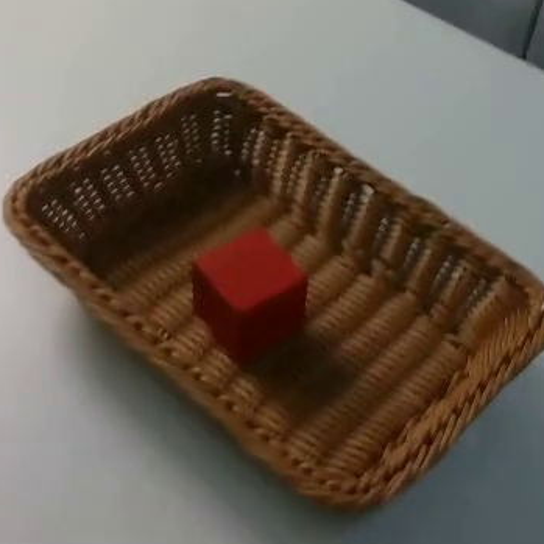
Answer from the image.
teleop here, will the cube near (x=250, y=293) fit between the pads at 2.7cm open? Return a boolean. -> False
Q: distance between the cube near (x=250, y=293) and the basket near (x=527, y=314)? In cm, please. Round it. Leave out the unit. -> 15
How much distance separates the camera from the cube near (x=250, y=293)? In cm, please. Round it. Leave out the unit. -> 53
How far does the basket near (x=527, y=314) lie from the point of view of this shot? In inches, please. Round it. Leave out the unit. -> 20
